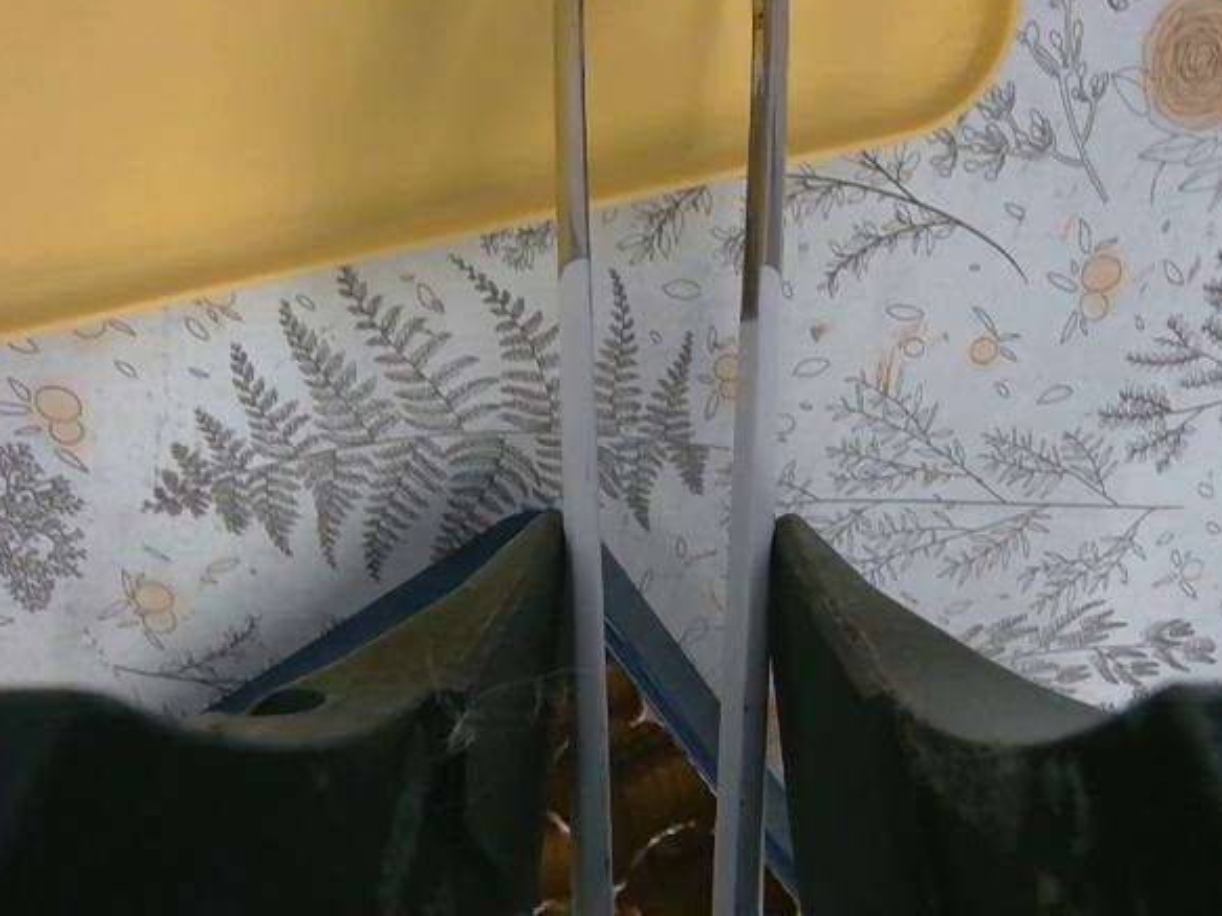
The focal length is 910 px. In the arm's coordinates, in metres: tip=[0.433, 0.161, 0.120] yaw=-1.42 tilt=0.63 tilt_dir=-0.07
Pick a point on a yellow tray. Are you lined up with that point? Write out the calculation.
Yellow tray: at (131, 110)
Spot straight below the gripper: (611, 382)
Offset right in the picture ≈ -0.116 m
Offset up in the picture ≈ 0.074 m
Picture right, in the arm's axes = (cos(yaw), sin(yaw)) = (cos(-1.42), sin(-1.42)) = (0.150, -0.989)
Picture up, in the arm's axes = (-sin(yaw), cos(yaw)) = (0.989, 0.150)
Move = offset right × picture right + offset up × picture up = -0.116 × (0.150, -0.989) + 0.074 × (0.989, 0.150) = (0.056, 0.126) m
New position = tip + move = (0.433, 0.161) + (0.056, 0.126) = (0.489, 0.287) m
Distance to move = √(0.056² + 0.126²) = 0.138 m
Lined up (within 0.02 m)? 0.138 ≥ 0.02, so no
